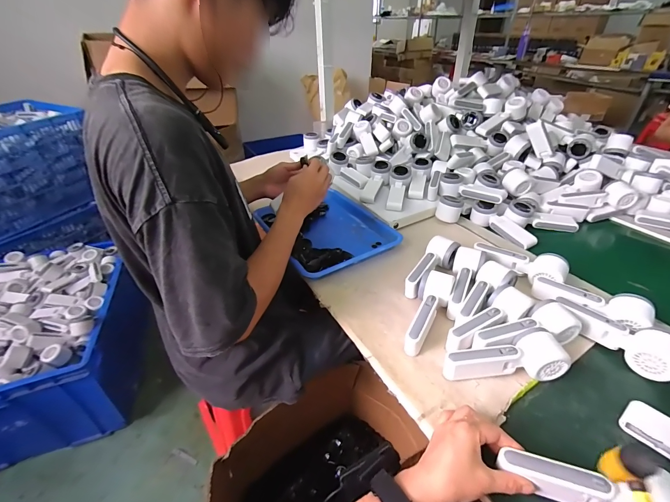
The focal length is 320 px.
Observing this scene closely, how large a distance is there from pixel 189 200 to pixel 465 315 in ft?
1.427

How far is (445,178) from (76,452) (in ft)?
4.686

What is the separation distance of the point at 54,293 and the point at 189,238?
1.071m

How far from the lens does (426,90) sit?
1.109 metres

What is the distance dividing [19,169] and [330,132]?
4.275 ft

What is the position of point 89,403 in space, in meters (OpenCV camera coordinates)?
(-0.780, 0.485, 1.056)

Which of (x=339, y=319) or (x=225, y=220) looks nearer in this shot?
(x=225, y=220)

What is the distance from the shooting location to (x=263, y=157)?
1133 millimetres

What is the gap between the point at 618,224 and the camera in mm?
798

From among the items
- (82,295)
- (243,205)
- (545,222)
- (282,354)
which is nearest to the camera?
(243,205)

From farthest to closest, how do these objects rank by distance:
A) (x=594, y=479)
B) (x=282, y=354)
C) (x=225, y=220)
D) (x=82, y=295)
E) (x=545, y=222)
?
(x=82, y=295)
(x=545, y=222)
(x=282, y=354)
(x=225, y=220)
(x=594, y=479)

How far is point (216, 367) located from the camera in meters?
0.629

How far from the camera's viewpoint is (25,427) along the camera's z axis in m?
0.972

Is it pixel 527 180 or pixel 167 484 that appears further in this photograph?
pixel 167 484

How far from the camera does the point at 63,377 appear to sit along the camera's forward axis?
94.8cm

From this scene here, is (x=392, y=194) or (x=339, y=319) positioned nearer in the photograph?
(x=339, y=319)

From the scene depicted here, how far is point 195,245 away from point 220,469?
1.637 feet

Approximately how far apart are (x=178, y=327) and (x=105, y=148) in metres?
0.249

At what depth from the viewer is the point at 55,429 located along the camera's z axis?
104.4cm

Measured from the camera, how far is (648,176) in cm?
83.1

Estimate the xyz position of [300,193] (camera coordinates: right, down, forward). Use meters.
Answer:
(-0.066, -0.112, 0.624)

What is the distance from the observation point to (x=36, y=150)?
4.740ft

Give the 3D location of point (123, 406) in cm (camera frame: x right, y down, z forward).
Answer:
(-79.7, 58.8, 125.3)
